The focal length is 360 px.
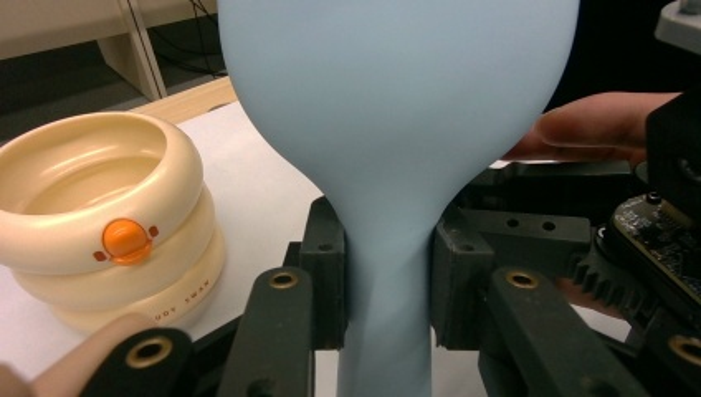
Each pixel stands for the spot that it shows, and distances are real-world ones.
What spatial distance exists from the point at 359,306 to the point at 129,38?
5.749 ft

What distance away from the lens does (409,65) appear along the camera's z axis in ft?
0.21

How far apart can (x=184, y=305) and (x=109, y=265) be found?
60 mm

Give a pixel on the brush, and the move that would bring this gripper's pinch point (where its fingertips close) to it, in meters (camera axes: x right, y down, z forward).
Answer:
(397, 108), offset (0.000, -0.025, -0.045)

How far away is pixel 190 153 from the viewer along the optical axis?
196mm

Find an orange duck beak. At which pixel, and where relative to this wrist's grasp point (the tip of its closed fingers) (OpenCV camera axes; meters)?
(124, 237), offset (-0.108, 0.009, 0.041)

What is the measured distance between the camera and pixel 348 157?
0.250 ft

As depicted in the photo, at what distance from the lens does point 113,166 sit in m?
0.22

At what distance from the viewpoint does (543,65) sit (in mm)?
69

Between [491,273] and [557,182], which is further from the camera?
[557,182]

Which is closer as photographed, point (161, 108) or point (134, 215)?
point (134, 215)

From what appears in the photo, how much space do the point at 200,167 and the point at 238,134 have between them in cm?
17.8

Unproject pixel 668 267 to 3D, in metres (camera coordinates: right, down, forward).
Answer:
(0.083, 0.018, 0.092)

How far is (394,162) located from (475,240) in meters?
0.03

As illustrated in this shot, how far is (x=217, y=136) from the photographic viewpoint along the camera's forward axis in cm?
36.4

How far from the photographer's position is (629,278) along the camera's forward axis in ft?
0.33

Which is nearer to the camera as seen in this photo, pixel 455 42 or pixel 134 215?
pixel 455 42

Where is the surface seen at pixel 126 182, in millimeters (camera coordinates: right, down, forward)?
(-145, -11, 231)

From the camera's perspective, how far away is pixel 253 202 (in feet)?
0.99
